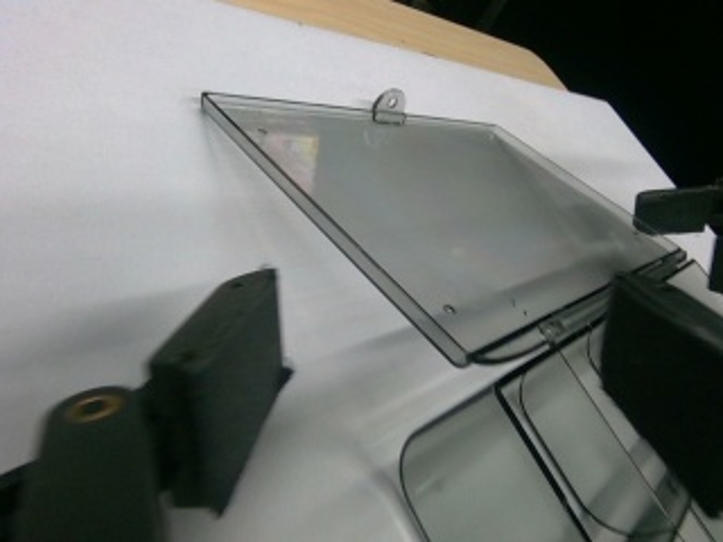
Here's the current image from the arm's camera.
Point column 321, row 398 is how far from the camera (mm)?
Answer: 129 millimetres
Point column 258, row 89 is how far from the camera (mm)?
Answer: 190 millimetres
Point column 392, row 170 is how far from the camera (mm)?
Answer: 206 millimetres
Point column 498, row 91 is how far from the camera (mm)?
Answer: 333 millimetres
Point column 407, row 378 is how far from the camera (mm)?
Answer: 148 millimetres
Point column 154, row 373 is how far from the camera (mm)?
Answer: 66 millimetres
